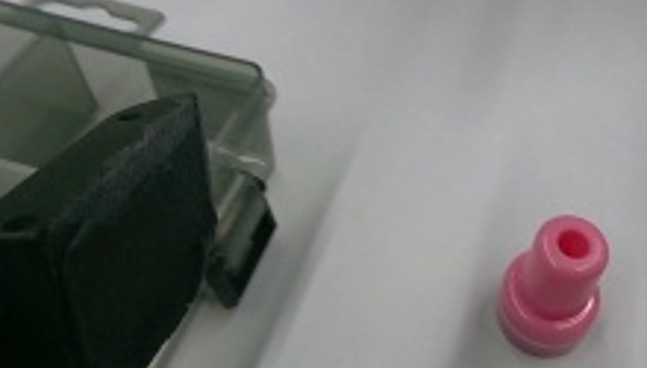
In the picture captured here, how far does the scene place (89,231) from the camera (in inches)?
2.74

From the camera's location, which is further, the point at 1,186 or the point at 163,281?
the point at 1,186

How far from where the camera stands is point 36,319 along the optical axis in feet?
0.218

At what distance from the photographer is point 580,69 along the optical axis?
8.91 inches

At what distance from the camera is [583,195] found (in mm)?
193

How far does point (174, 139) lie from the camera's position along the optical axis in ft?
0.282

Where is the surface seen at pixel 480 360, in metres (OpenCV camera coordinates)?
(0.042, 0.046, 0.165)

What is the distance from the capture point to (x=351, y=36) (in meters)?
0.243

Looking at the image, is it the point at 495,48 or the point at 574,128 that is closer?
the point at 574,128

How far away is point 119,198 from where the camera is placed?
0.074 m

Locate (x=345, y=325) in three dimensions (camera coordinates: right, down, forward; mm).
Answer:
(7, 38, 175)

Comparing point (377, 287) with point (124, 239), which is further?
point (377, 287)

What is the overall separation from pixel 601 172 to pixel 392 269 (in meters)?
0.078

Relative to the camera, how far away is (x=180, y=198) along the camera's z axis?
0.282 ft

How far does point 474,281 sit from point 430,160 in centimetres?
4.5

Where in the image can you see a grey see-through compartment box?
(39, 107)

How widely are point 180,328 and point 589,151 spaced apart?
0.137 meters

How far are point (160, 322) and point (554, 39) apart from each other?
20.4 centimetres
